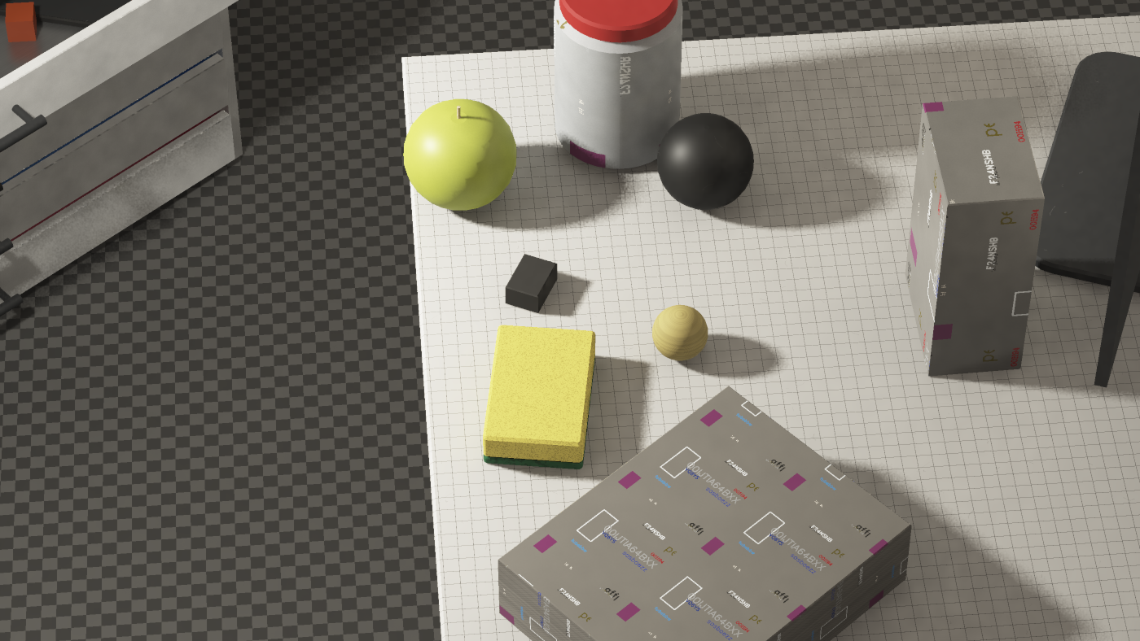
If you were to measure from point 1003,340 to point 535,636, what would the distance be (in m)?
0.381

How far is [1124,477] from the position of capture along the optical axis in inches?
90.40

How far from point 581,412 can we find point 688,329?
0.096 meters

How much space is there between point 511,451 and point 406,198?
146.1 centimetres

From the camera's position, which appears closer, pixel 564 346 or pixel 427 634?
pixel 564 346

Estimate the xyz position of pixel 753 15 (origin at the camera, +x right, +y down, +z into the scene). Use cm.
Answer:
(20.3, -33.8, 391.6)

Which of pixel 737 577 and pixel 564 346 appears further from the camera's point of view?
pixel 564 346

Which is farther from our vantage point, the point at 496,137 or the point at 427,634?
the point at 427,634

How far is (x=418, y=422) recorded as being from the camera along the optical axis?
11.566 feet

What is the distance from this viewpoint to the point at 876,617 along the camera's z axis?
7.286 feet

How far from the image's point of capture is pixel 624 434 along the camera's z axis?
232.1cm

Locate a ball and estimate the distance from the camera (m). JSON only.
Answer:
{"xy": [705, 161], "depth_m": 2.407}

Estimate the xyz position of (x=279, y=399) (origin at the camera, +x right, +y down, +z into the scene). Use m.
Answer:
(-0.290, 0.079, 3.545)

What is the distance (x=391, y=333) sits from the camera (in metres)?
3.604

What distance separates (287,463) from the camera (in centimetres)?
349.1

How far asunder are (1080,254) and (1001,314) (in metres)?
0.127

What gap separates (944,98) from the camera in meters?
2.528

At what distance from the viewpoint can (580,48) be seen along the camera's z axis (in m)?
2.398
